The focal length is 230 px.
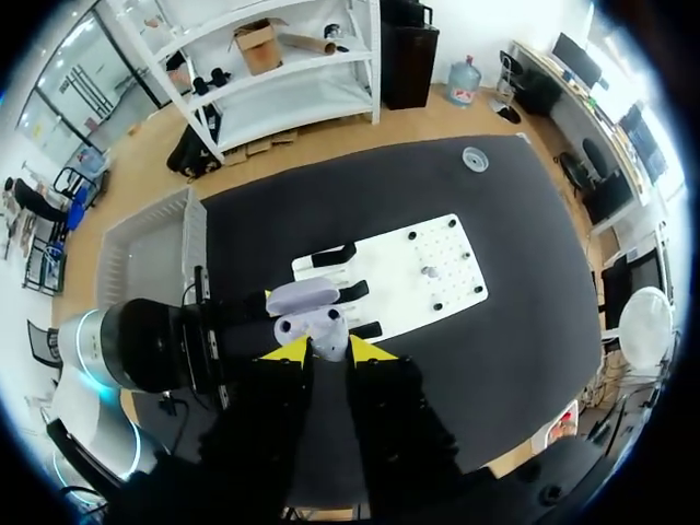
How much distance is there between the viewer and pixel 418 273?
1.137ft

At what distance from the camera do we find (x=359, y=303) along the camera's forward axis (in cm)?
34.1

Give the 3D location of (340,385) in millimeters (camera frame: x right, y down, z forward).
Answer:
(6, 195, 308)

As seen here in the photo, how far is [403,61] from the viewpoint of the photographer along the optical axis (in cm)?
104.8

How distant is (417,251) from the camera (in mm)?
358

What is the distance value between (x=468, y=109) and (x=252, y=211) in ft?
6.483

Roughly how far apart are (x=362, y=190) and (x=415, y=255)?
0.492ft

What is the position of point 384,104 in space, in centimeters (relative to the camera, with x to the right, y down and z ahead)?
(36.6, -116.4, 148.1)

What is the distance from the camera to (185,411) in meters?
0.299

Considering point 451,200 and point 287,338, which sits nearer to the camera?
point 287,338

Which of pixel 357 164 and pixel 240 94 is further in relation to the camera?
pixel 240 94

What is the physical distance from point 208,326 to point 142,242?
48.3cm

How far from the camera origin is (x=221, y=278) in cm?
38.1

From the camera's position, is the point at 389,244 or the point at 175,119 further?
the point at 175,119

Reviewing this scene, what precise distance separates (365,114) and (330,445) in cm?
179.3

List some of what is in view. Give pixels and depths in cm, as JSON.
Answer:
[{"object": "small pale earbud", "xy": [326, 348], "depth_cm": 11.2}, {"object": "open case", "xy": [311, 326], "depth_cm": 14.4}, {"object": "small round disc", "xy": [474, 158], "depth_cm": 41.0}]

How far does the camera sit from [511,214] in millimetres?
365

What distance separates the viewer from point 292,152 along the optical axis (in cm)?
139.2
